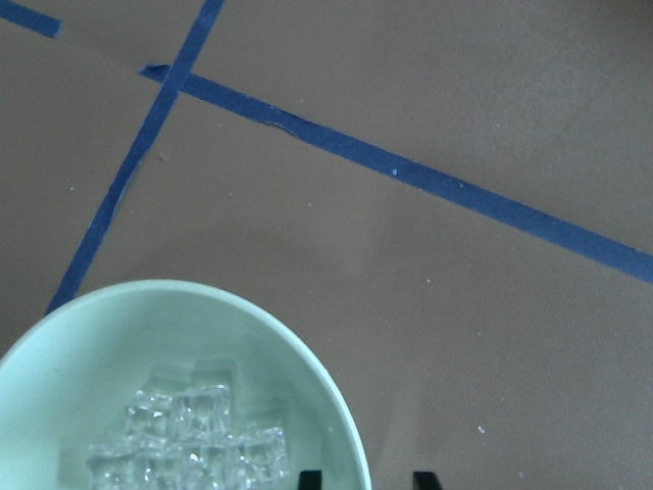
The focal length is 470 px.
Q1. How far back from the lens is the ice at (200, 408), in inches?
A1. 7.4 in.

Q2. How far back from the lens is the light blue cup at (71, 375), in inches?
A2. 7.0 in.

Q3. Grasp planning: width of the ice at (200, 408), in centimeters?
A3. 2.3 cm.

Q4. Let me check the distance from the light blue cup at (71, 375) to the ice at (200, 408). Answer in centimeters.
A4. 5.0 cm.

